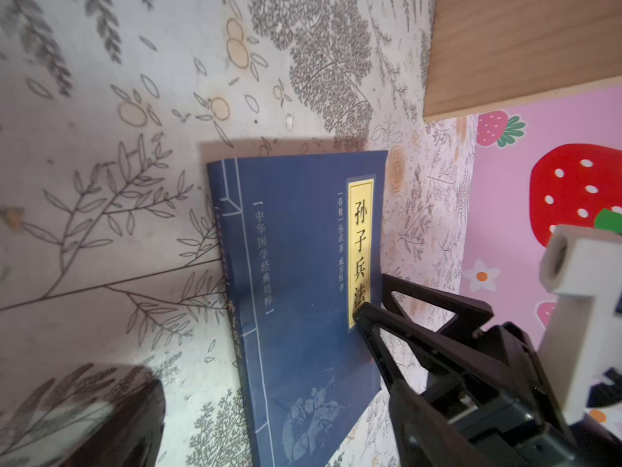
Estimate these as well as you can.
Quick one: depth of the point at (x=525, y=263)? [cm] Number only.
55.2
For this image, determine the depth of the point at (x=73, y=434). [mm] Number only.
68
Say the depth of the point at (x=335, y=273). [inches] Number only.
6.2
